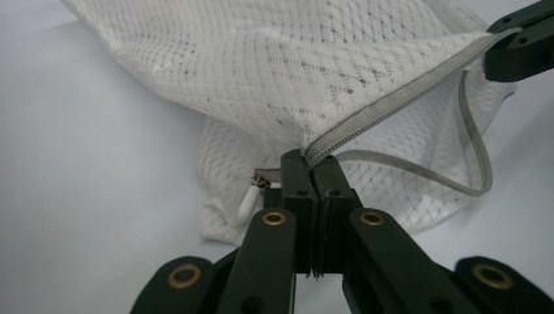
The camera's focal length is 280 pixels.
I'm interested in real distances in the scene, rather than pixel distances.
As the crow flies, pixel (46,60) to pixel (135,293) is 8 in.
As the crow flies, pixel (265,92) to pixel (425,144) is 5 in.
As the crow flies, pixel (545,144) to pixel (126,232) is 10 in.
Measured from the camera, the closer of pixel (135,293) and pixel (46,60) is pixel (135,293).
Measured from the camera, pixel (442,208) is 6 in away.
